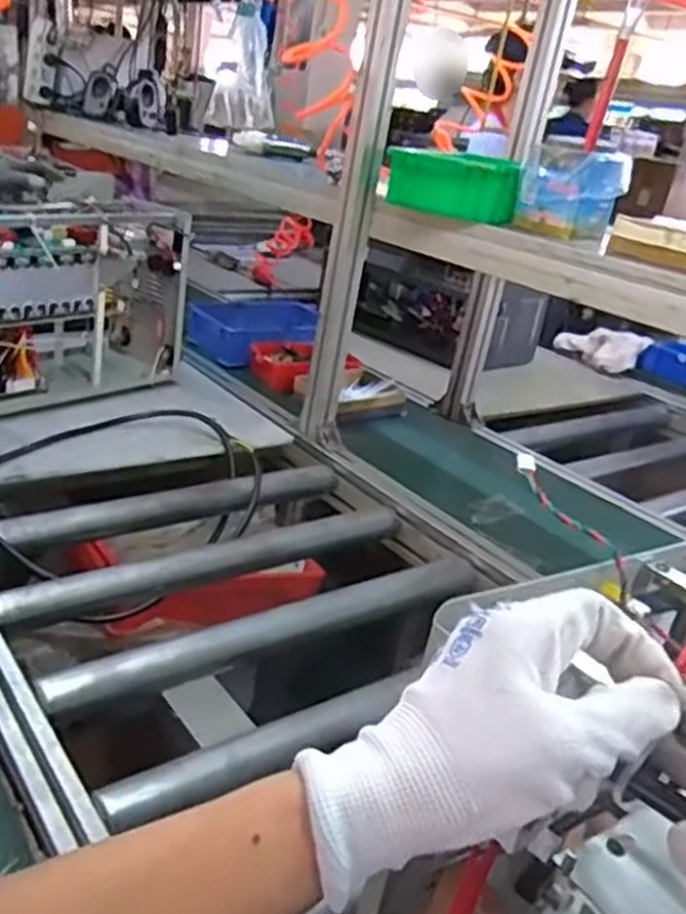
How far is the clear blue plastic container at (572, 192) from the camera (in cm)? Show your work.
Opposite edges: (523, 172), (626, 193)
Real span ≈ 13.1 cm
Span in the image = √((626 − 523)² + (193 − 172)²) = 105 px
Focal length ≈ 800 px
Depth = focal length × real span ÷ span in the image = 800 × 13.1 ÷ 105 = 99.8 cm
